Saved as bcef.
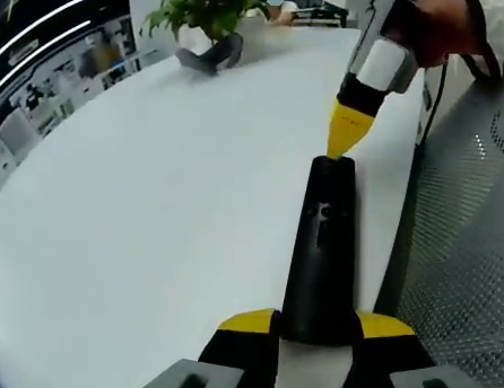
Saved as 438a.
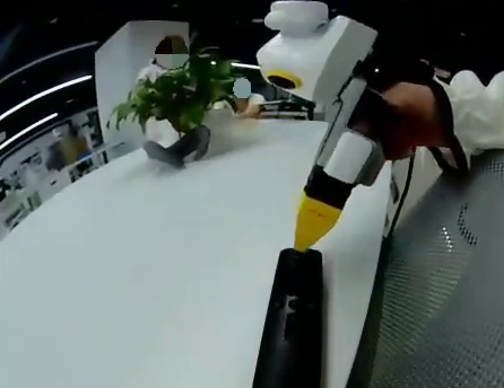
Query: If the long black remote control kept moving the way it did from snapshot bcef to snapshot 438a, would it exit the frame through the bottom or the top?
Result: The bottom.
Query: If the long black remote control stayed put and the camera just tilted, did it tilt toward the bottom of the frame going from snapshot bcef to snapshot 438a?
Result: No.
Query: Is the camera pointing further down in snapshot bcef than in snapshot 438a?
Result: Yes.
